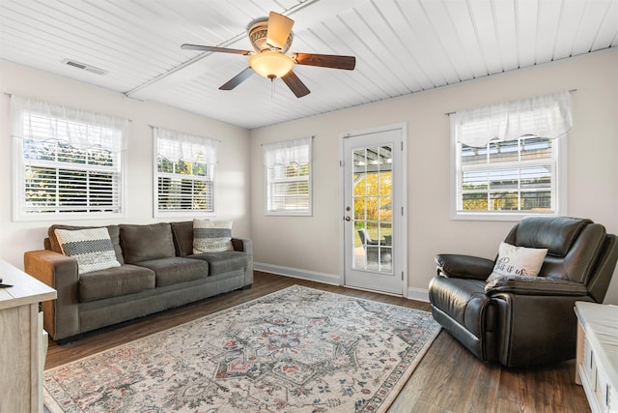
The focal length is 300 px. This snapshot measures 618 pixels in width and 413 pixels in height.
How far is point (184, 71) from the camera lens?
10.0 feet

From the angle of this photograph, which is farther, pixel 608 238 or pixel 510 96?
pixel 510 96

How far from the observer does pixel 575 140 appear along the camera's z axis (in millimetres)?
2830

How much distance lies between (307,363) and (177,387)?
853 mm

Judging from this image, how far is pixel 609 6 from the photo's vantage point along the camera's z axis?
2109 millimetres

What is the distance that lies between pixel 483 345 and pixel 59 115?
4.40 metres

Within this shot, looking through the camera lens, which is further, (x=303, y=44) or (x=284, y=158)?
(x=284, y=158)

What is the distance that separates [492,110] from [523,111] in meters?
0.27

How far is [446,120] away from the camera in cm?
351

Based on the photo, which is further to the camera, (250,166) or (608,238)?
(250,166)

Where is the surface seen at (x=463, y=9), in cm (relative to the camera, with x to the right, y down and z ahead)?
(109, -139, 214)

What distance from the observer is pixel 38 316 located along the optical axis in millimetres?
1029

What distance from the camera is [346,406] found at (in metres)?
1.69

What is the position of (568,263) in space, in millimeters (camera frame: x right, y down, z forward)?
(1865, 410, 2178)

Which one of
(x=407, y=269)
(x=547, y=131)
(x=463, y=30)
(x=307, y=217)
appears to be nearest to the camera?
(x=463, y=30)

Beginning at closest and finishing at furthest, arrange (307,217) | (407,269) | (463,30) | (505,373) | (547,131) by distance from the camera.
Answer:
(505,373) → (463,30) → (547,131) → (407,269) → (307,217)

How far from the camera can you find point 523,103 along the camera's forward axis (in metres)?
3.02

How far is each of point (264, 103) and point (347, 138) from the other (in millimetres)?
1239

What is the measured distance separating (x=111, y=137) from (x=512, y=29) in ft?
13.7

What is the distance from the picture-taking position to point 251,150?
5410mm

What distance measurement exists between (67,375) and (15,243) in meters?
1.75

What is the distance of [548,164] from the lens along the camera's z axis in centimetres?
299

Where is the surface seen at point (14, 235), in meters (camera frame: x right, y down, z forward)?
(-2.86, 0.28, 2.94)
